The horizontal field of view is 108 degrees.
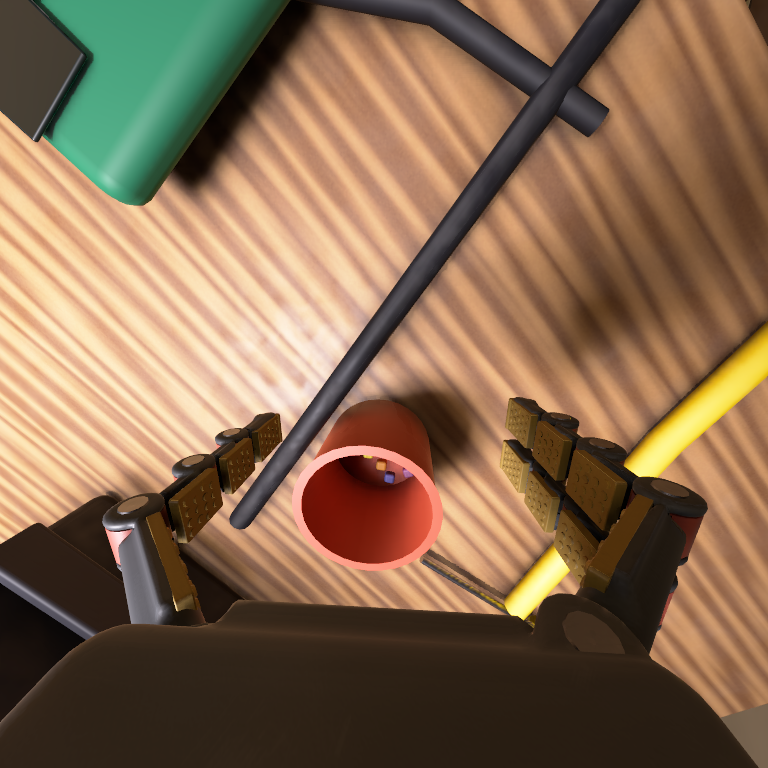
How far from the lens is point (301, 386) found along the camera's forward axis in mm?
284

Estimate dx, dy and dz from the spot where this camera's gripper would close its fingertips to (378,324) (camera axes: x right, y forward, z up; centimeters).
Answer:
(-0.9, 7.1, 7.8)

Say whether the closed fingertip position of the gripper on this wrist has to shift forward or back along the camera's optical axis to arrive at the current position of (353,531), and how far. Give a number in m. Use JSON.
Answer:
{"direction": "forward", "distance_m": 0.074}

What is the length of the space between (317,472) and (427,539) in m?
0.102

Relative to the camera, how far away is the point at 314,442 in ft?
0.991

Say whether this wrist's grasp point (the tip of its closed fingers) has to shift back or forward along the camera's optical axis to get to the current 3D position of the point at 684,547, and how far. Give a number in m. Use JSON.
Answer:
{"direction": "back", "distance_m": 0.093}

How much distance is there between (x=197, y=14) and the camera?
157 millimetres

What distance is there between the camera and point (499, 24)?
0.191 metres

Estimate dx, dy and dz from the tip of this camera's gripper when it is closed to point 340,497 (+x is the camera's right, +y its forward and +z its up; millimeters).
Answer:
(-46, 99, -81)

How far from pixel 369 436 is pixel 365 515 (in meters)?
0.103

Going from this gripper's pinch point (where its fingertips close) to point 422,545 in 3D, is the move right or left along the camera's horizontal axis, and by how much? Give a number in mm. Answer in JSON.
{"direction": "right", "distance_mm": 24}

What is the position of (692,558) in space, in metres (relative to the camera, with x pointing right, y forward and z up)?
(0.339, 0.305, -0.192)

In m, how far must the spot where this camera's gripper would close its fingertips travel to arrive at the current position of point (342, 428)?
0.075

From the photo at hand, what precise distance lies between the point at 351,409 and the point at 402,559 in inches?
5.19

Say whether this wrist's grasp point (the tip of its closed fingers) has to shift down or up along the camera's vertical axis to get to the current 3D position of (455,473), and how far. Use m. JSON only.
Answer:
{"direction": "down", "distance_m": 0.069}

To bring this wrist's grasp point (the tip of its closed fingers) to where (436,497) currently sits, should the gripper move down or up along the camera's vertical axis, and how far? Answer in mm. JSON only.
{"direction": "down", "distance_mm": 51}

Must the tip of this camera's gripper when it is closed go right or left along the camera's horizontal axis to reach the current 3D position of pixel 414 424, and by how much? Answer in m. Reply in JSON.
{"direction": "right", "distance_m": 0.024}

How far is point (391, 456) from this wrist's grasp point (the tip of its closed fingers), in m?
0.028

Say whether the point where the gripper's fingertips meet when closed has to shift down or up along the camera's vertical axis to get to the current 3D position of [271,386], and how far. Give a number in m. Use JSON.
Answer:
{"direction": "up", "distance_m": 0.025}

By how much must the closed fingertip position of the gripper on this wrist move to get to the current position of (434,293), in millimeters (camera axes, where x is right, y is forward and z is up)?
(41, 80, 108)
